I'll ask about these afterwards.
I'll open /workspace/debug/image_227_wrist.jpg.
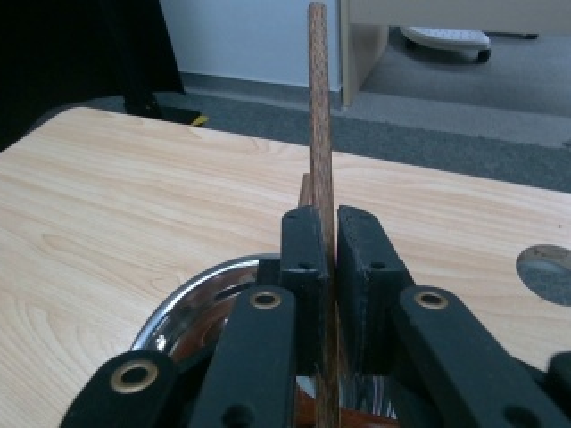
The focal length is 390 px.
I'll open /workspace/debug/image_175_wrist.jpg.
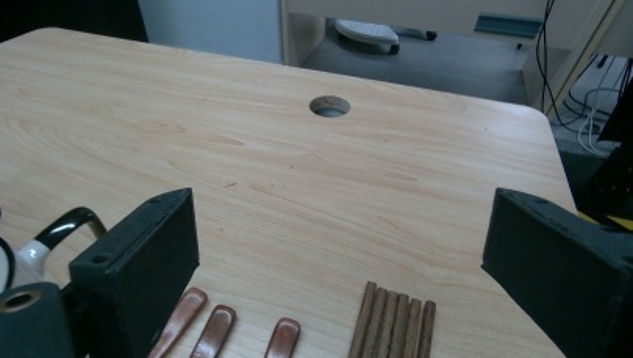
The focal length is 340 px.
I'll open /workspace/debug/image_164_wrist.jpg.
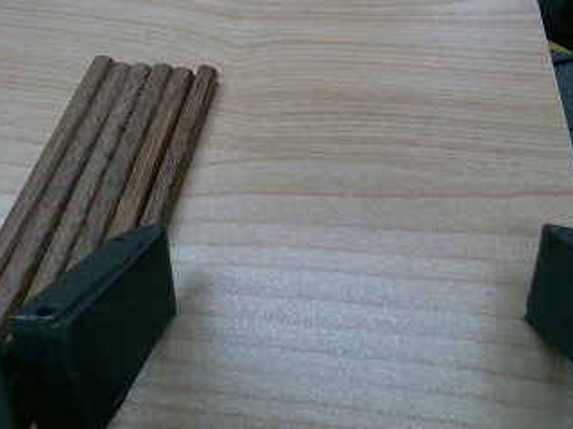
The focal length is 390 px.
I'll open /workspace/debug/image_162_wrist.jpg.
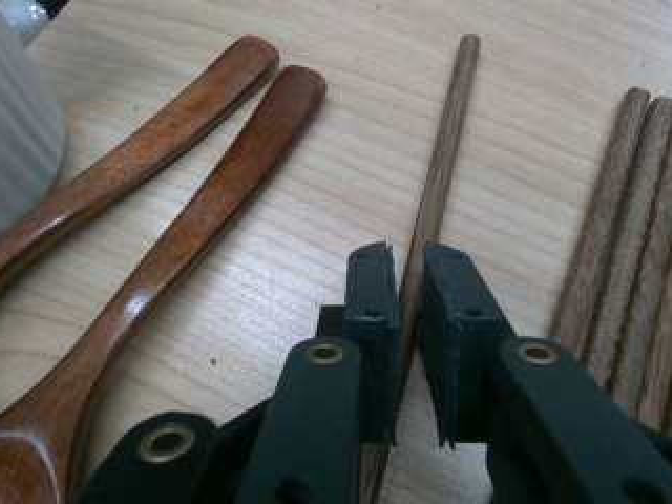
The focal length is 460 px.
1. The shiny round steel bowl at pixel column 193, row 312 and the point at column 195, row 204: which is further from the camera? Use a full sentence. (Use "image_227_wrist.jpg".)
For the shiny round steel bowl at pixel column 193, row 312 versus the point at column 195, row 204, the deeper object is the point at column 195, row 204.
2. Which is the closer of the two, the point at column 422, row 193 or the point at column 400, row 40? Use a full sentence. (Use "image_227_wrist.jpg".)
Of the point at column 422, row 193 and the point at column 400, row 40, the camera is closer to the point at column 422, row 193.
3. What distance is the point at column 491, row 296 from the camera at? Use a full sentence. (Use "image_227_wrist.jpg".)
Measured from the camera, the point at column 491, row 296 is 24.7 centimeters away.
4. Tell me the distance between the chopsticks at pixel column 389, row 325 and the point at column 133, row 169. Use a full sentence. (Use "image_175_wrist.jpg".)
The estimated distance from the point at column 133, row 169 to the chopsticks at pixel column 389, row 325 is 26.6 centimeters.
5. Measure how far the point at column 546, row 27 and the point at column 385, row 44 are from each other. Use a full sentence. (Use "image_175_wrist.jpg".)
As the crow flies, the point at column 546, row 27 to the point at column 385, row 44 is 84.4 centimeters.
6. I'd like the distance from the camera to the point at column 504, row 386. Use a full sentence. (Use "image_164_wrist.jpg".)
The distance between the lens and the point at column 504, row 386 is 8.6 centimeters.
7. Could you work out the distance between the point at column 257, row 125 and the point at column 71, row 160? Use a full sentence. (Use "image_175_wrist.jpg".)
As the crow flies, the point at column 257, row 125 to the point at column 71, row 160 is 18.8 centimeters.
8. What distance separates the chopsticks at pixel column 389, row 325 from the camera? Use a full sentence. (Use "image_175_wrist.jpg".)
The chopsticks at pixel column 389, row 325 appears at a camera distance of 21.2 centimeters.
